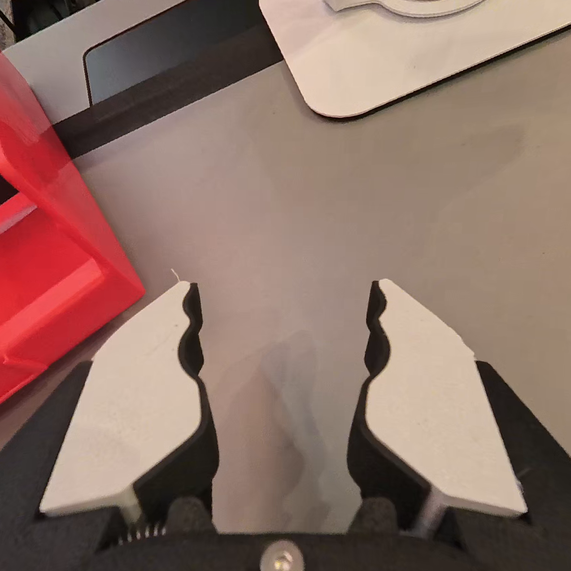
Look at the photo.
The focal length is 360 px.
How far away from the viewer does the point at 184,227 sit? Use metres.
0.230 metres
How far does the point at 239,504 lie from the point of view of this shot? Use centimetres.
15.7 centimetres
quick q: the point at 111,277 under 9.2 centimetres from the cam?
no
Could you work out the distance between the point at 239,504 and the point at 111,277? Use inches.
4.7 inches
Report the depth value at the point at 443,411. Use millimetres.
74 millimetres
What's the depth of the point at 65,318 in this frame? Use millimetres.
165 millimetres
